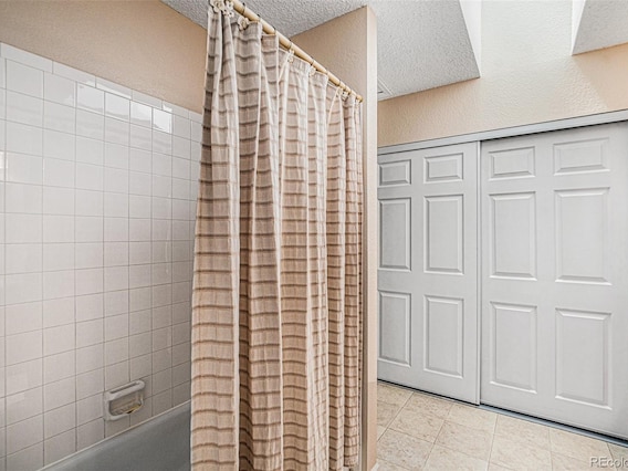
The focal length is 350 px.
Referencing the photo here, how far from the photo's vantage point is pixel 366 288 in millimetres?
1790

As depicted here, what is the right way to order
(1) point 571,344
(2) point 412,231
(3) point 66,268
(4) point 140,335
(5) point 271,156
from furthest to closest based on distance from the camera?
(2) point 412,231
(1) point 571,344
(4) point 140,335
(3) point 66,268
(5) point 271,156

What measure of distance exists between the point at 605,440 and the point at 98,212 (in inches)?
121

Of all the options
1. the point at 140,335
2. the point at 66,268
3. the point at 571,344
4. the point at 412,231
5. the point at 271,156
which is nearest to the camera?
the point at 271,156

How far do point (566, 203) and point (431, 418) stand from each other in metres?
1.66

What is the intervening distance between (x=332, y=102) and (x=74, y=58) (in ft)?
3.60

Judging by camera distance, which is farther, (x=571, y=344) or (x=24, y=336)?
(x=571, y=344)

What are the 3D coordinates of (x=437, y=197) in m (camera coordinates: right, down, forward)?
(0.95, -0.29, 2.70)

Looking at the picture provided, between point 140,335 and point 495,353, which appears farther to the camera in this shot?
point 495,353

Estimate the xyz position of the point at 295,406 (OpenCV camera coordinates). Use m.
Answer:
(-0.07, 0.63, 1.28)

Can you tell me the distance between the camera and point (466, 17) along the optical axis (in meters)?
1.91

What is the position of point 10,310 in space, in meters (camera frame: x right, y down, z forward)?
(-1.12, 0.28, 1.26)

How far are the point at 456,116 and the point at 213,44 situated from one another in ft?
6.89

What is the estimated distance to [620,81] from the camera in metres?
2.06

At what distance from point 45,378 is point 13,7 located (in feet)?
4.66

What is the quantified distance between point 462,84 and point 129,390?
111 inches

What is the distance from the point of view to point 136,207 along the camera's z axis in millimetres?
1678

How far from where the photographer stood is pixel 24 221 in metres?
1.29

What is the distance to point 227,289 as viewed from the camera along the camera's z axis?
986 millimetres

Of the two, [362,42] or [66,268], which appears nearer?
[66,268]

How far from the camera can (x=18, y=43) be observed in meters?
1.28

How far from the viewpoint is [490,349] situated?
252 centimetres

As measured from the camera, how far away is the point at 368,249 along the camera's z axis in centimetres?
179
